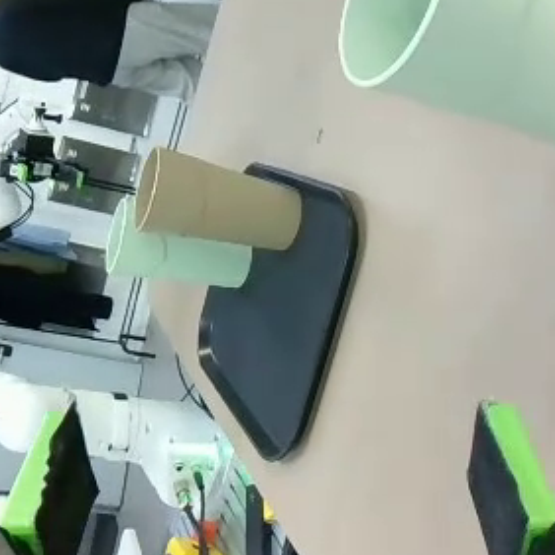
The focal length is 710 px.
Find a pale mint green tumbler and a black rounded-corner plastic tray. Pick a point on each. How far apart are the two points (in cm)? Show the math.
Pale mint green tumbler: at (136, 254), depth ≈ 76.8 cm
Black rounded-corner plastic tray: at (268, 329), depth ≈ 73.2 cm
Offset in the image plane ≈ 16.2 cm
Depth offset = 76.8 − 73.2 = 3.6 cm
Straight-line distance = √(offset in the image plane² + depth offset²) = √(16.2² + 3.6²) = 16.6 cm
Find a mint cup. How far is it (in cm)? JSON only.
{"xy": [451, 24], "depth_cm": 26.6}
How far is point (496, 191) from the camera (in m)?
0.449
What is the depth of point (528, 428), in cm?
37.6
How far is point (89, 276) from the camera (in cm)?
426.0
